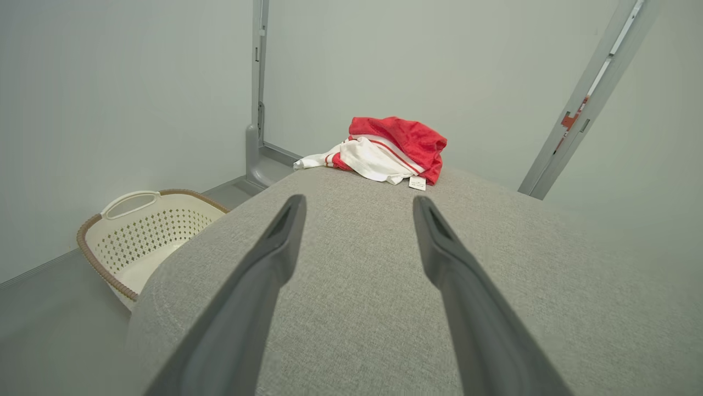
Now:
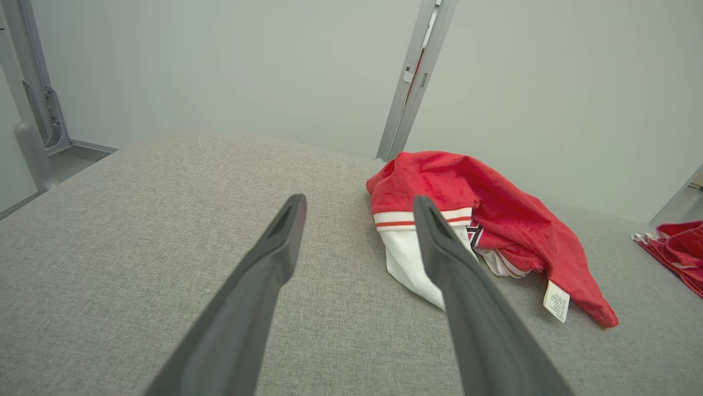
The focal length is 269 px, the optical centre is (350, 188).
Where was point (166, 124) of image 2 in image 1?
[333, 139]
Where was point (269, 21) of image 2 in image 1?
[438, 65]
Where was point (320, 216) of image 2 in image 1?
[493, 229]
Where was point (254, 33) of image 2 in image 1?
[422, 75]
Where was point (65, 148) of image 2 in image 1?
[257, 147]
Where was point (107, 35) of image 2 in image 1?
[310, 70]
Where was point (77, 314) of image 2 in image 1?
[347, 248]
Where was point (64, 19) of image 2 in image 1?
[283, 56]
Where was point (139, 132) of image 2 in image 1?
[311, 143]
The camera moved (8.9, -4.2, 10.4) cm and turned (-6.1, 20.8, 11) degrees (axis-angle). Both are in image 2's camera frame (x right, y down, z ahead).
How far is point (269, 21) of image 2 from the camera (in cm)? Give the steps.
Same point in image 1: (438, 65)
Lens distortion: small
With the camera's turn undone = (438, 65) rotated by (6.1, -20.8, -11) degrees = (312, 28)
Disparity in x = 312 - 269 = 43 px
Pixels from centre = 312 - 350 = -38 px
Depth = (focal length * move right - pixels from centre * move ahead) / disparity = (269 * 8.9 - (-38) * 10.4) / 43 = (2394.1 - (-395.2)) / 43 = 2789.3 / 43 = 64.9 cm
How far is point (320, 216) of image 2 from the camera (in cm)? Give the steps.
Same point in image 1: (493, 229)
Lens distortion: small
With the camera's turn undone = (493, 229) rotated by (6.1, -20.8, -11) degrees = (386, 181)
Disparity in x = 386 - 320 = 66 px
Pixels from centre = 386 - 350 = 36 px
Depth = (focal length * move right - pixels from centre * move ahead) / disparity = (269 * 8.9 - 36 * 10.4) / 66 = (2394.1 - 374.4) / 66 = 2019.7 / 66 = 30.6 cm
